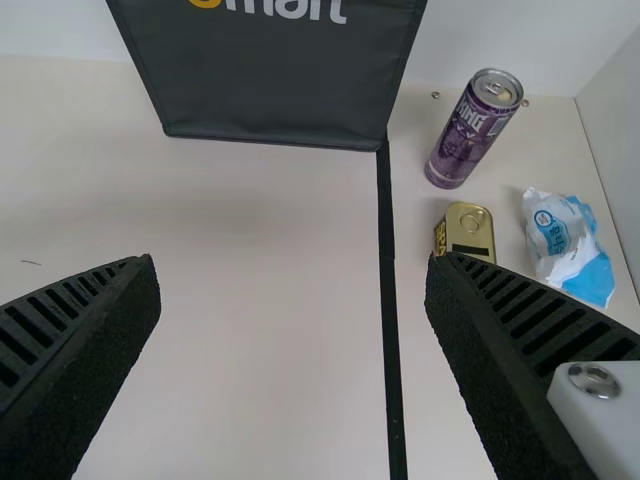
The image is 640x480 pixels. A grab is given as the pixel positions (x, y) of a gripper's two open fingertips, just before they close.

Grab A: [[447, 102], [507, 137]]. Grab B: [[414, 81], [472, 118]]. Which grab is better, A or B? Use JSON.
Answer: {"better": "A", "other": "finger_hits_object"}

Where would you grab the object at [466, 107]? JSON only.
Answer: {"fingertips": [[452, 92], [517, 126]]}

